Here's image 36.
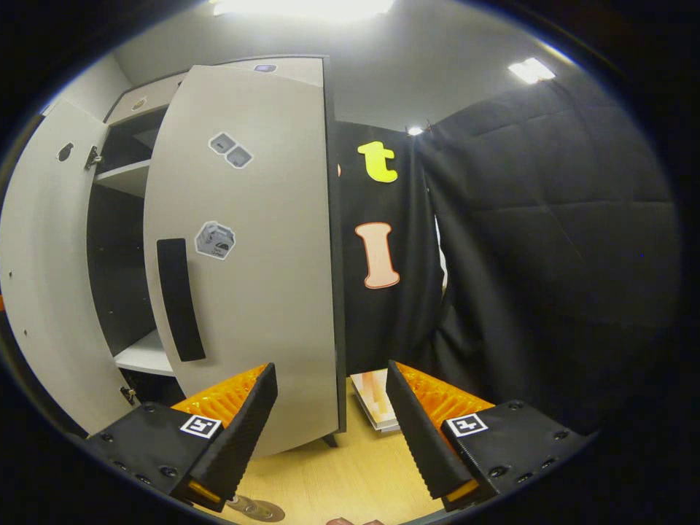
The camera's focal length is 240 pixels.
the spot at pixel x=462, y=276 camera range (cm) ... 97.3
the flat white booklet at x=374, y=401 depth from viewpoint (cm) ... 53.7
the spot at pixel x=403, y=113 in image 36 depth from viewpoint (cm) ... 113.2
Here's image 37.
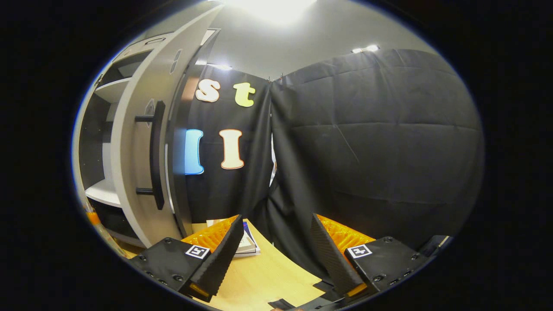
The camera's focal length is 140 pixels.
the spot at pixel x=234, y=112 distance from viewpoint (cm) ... 96.5
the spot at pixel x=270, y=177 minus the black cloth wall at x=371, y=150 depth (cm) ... 65.6
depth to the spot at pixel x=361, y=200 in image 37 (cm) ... 54.2
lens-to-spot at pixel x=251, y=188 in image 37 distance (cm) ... 106.0
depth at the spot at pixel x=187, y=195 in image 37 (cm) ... 72.5
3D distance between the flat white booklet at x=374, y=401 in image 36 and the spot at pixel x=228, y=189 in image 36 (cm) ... 65.0
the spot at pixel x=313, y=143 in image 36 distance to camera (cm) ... 31.7
